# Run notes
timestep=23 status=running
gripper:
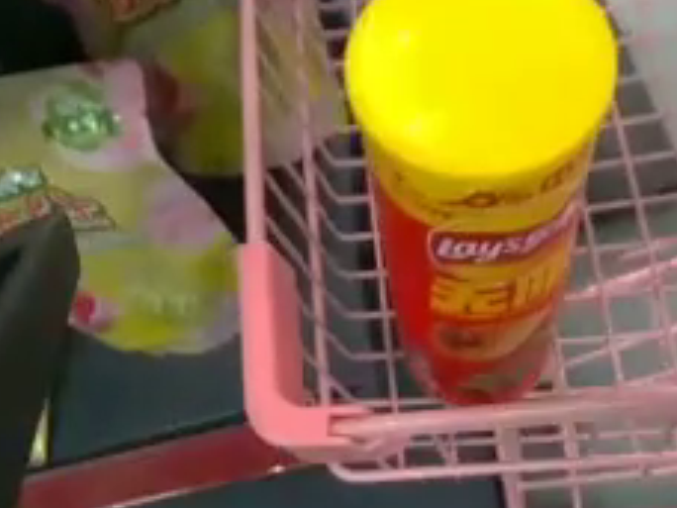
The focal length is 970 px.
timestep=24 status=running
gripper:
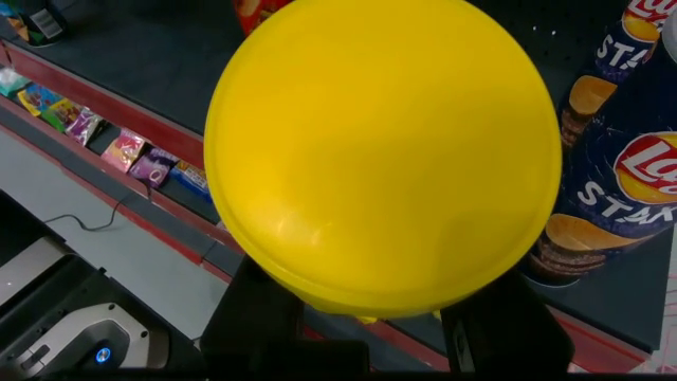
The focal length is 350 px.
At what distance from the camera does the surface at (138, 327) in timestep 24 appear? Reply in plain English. The surface at (138, 327) in timestep 24 appears at a camera distance of 424 mm.
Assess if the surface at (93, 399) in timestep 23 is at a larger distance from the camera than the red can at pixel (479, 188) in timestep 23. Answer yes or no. Yes
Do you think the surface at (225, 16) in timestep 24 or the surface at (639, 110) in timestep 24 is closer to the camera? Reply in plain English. Of the surface at (639, 110) in timestep 24 and the surface at (225, 16) in timestep 24, the one nearer the lens is the surface at (639, 110) in timestep 24.
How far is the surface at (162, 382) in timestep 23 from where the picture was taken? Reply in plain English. The z-distance from the camera to the surface at (162, 382) in timestep 23 is 592 mm.
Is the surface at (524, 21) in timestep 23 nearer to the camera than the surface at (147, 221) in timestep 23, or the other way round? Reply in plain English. Of the surface at (147, 221) in timestep 23 and the surface at (524, 21) in timestep 23, the lower depth value goes to the surface at (524, 21) in timestep 23.
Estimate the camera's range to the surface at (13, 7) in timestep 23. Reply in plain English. The surface at (13, 7) in timestep 23 lies at roughly 639 mm from the camera.
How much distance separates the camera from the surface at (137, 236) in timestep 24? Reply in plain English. Measured from the camera, the surface at (137, 236) in timestep 24 is 1340 mm away.
